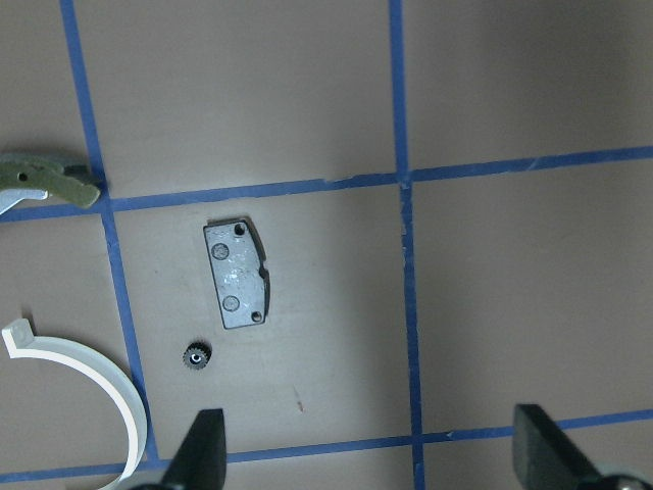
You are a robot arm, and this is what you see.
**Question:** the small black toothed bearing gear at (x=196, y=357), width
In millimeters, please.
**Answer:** approx. 23 mm

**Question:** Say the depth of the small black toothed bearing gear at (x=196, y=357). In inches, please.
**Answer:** approx. 15.9 in

